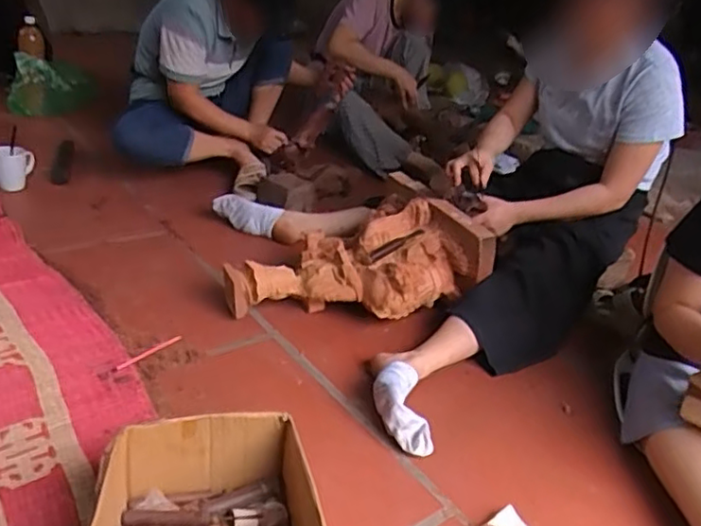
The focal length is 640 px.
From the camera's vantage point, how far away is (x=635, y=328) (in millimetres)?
1276

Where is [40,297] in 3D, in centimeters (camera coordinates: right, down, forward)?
(-60.7, 6.8, 124.3)

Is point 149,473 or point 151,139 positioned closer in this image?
point 149,473

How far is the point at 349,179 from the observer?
1838mm

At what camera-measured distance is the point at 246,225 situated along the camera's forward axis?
1.570 meters

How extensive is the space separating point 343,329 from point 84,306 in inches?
20.16

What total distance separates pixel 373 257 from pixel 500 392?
1.189 feet

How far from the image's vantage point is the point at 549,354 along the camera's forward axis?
125.2cm

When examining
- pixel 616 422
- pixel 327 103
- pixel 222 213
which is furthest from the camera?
pixel 327 103

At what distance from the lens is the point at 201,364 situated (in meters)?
1.148

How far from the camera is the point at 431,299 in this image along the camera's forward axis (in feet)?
4.281

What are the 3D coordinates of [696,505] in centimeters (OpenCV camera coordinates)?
(47.6, 33.4, 87.3)

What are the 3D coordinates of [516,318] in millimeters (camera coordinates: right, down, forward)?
(323, 108, 1234)

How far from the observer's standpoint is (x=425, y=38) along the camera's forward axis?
207.4cm

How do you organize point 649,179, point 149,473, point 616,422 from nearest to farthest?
point 149,473 → point 616,422 → point 649,179

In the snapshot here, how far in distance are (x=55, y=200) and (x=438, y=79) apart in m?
1.632

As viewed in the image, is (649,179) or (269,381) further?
(649,179)

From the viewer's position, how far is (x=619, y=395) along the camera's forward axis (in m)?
1.160

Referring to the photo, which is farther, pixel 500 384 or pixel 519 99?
pixel 519 99

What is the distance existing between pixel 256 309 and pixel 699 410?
806 millimetres

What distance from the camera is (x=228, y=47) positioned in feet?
5.429

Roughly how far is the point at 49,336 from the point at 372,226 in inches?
25.61

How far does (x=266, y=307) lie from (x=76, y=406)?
1.381 feet
